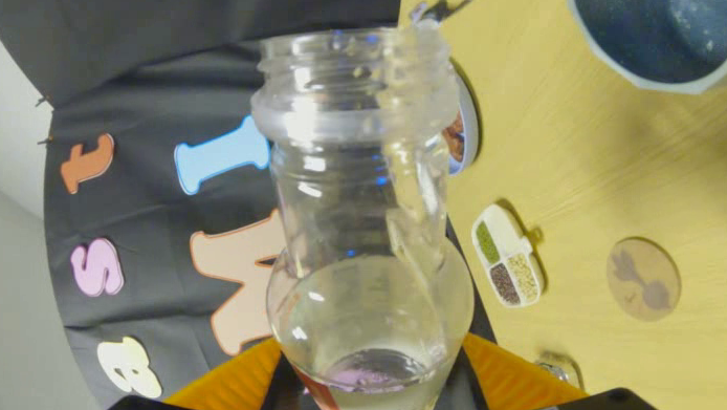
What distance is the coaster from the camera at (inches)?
around 8.0 in
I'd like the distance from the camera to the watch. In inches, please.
not visible
